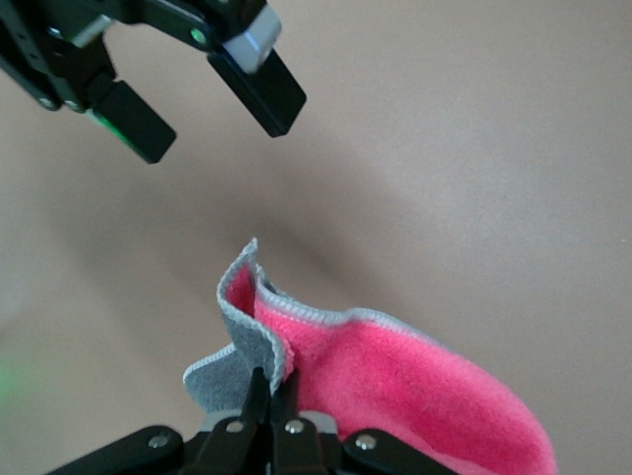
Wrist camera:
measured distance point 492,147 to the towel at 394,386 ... 30 cm
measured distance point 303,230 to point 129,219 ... 22 cm
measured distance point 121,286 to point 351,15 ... 40 cm
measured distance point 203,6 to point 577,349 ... 36 cm
